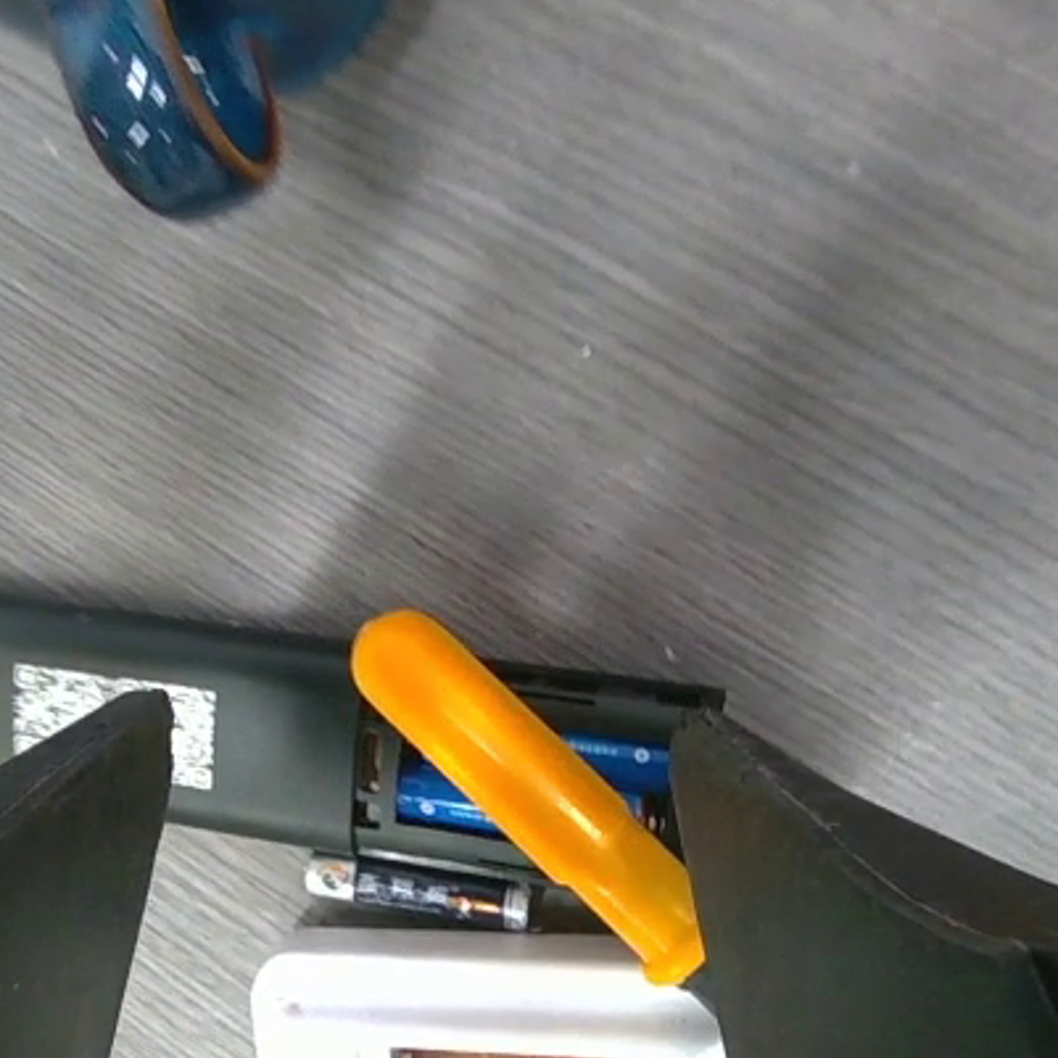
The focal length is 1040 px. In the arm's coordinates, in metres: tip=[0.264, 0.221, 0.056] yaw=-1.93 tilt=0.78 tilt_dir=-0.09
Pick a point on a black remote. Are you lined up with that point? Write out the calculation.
Black remote: at (280, 734)
Spot straight below the gripper: (439, 701)
Offset right in the image ≈ -0.032 m
Offset up in the image ≈ -0.011 m
Image right, in the arm's axes = (cos(yaw), sin(yaw)) = (cos(-1.93), sin(-1.93)) = (-0.352, -0.936)
Image up, in the arm's axes = (-sin(yaw), cos(yaw)) = (0.936, -0.352)
Move = offset right * image right + offset up * image up = -0.032 * (-0.352, -0.936) + (-0.011) * (0.936, -0.352) = (0.001, 0.034) m
Goal = tip + move = (0.264, 0.221) + (0.001, 0.034) = (0.265, 0.255) m
Distance to move = sqrt(0.001^2 + 0.034^2) = 0.034 m
Lined up (within 0.02 m)? 0.034 >= 0.02, so no
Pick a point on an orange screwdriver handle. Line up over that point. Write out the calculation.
Orange screwdriver handle: at (526, 795)
Spot straight below the gripper: (439, 701)
Offset right in the image ≈ 0.014 m
Offset up in the image ≈ -0.013 m
Image right, in the arm's axes = (cos(yaw), sin(yaw)) = (cos(-1.93), sin(-1.93)) = (-0.352, -0.936)
Image up, in the arm's axes = (-sin(yaw), cos(yaw)) = (0.936, -0.352)
Move = offset right * image right + offset up * image up = 0.014 * (-0.352, -0.936) + (-0.013) * (0.936, -0.352) = (-0.017, -0.009) m
Goal = tip + move = (0.264, 0.221) + (-0.017, -0.009) = (0.247, 0.212) m
Distance to move = sqrt((-0.017)^2 + (-0.009)^2) = 0.019 m
Lined up before moving (within 0.02 m)? 0.019 < 0.02, so yes
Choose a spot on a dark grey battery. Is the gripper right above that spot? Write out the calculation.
Dark grey battery: at (434, 895)
Spot straight below the gripper: (439, 701)
Offset right in the image ≈ -0.006 m
Offset up in the image ≈ -0.041 m
Image right, in the arm's axes = (cos(yaw), sin(yaw)) = (cos(-1.93), sin(-1.93)) = (-0.352, -0.936)
Image up, in the arm's axes = (-sin(yaw), cos(yaw)) = (0.936, -0.352)
Move = offset right * image right + offset up * image up = -0.006 * (-0.352, -0.936) + (-0.041) * (0.936, -0.352) = (-0.036, 0.020) m
Goal = tip + move = (0.264, 0.221) + (-0.036, 0.020) = (0.228, 0.241) m
Distance to move = sqrt((-0.036)^2 + 0.020^2) = 0.041 m
Lined up (within 0.02 m)? 0.041 >= 0.02, so no
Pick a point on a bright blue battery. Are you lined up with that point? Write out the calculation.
Bright blue battery: at (434, 795)
Spot straight below the gripper: (439, 701)
Offset right in the image ≈ -0.004 m
Offset up in the image ≈ -0.020 m
Image right, in the arm's axes = (cos(yaw), sin(yaw)) = (cos(-1.93), sin(-1.93)) = (-0.352, -0.936)
Image up, in the arm's axes = (-sin(yaw), cos(yaw)) = (0.936, -0.352)
Move = offset right * image right + offset up * image up = -0.004 * (-0.352, -0.936) + (-0.020) * (0.936, -0.352) = (-0.017, 0.011) m
Goal = tip + move = (0.264, 0.221) + (-0.017, 0.011) = (0.247, 0.232) m
Distance to move = sqrt((-0.017)^2 + 0.011^2) = 0.02025 m
Lined up (within 0.02 m)? 0.02025 >= 0.02, so no
